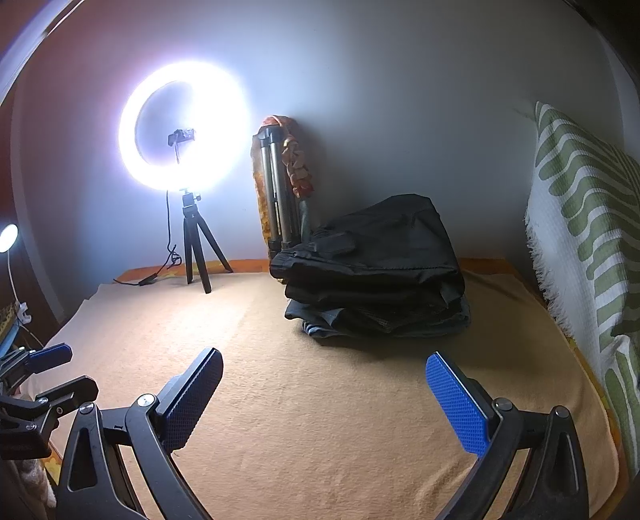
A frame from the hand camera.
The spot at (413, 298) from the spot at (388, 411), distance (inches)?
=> 4.9 in
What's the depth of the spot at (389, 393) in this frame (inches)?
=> 9.7 in
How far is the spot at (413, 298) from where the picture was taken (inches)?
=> 10.1 in
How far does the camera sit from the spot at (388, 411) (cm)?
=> 22.6 cm
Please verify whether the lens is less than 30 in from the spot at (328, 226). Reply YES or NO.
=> YES
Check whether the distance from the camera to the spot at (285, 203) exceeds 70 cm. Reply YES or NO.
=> NO
